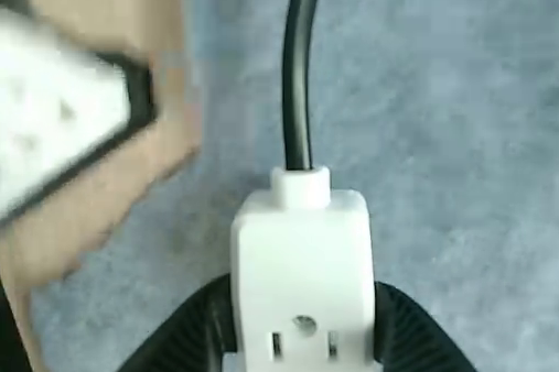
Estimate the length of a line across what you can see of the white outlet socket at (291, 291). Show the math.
Real size ≈ 3.2 cm
Endpoints: (232, 291), (374, 291)
Size in pixels = 374 - 232 = 142 px
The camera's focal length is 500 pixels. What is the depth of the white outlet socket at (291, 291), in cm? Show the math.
Distance from the camera = focal length × real size / size in pixels = 500 × 3.2 / 142 = 11.3 cm
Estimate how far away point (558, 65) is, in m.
0.125
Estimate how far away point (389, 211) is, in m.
0.140
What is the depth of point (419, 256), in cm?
14.5
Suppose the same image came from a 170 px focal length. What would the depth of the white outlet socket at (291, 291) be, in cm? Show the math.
Distance from the camera = focal length × real size / size in pixels = 170 × 3.2 / 142 = 3.8 cm
